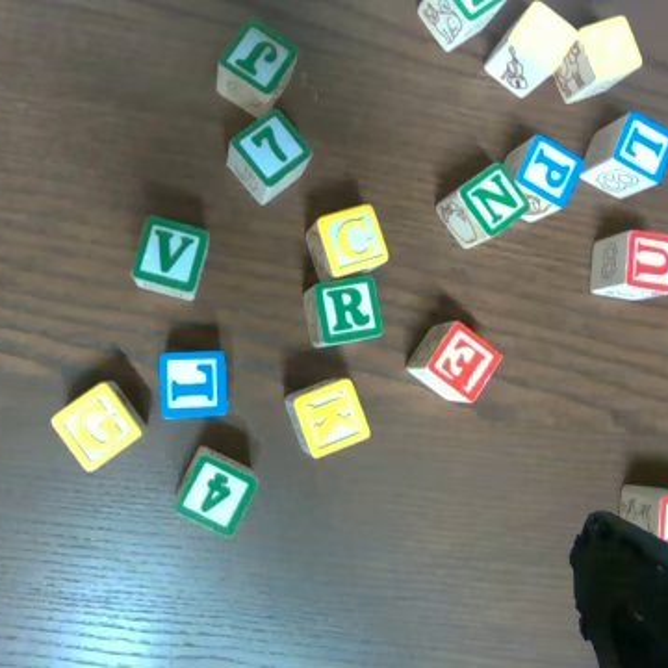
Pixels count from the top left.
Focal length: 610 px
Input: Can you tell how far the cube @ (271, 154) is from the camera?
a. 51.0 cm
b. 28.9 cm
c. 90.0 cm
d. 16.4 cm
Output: b. 28.9 cm
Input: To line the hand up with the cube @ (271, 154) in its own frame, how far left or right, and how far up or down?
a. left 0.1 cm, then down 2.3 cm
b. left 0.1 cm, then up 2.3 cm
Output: b. left 0.1 cm, then up 2.3 cm
